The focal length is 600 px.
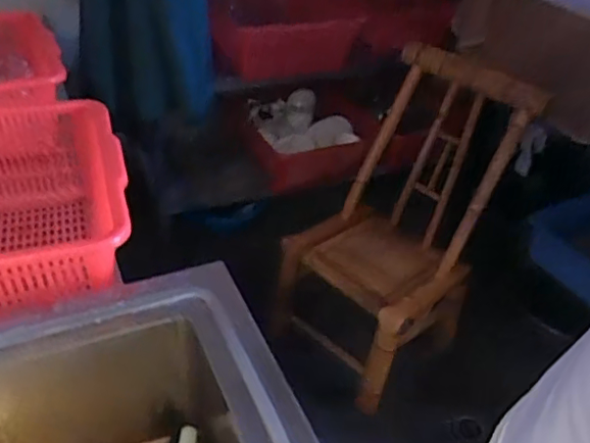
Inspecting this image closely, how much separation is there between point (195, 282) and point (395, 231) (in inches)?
43.48

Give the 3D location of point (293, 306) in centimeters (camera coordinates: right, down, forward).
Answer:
(-0.5, 25.4, 179.3)

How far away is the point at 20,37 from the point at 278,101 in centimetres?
137.5

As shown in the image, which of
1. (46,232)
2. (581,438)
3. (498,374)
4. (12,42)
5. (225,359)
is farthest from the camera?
(498,374)

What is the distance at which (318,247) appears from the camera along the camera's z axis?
173.7 cm

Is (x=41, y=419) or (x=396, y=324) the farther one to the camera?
(x=396, y=324)

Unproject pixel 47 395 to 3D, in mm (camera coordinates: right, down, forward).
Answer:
(-325, 229, 791)

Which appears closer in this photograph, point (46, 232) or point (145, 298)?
point (145, 298)

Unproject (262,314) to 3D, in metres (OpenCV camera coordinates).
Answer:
(-0.096, 0.278, 1.792)

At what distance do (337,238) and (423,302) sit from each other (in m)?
0.312

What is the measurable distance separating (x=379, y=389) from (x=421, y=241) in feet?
1.647

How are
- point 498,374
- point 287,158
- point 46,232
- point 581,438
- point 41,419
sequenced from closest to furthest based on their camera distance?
point 581,438 < point 41,419 < point 46,232 < point 498,374 < point 287,158

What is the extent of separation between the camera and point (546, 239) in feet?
5.566

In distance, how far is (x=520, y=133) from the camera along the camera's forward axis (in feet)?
4.818

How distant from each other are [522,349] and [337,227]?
2.332 feet

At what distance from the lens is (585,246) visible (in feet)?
5.545

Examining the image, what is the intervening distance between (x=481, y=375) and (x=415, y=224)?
1.730 feet

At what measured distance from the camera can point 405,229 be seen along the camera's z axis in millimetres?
1832

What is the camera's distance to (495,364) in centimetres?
188.4

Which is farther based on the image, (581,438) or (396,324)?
(396,324)

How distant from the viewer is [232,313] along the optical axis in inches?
30.93

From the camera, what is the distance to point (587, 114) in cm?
151.7

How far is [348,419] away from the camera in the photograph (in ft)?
5.596
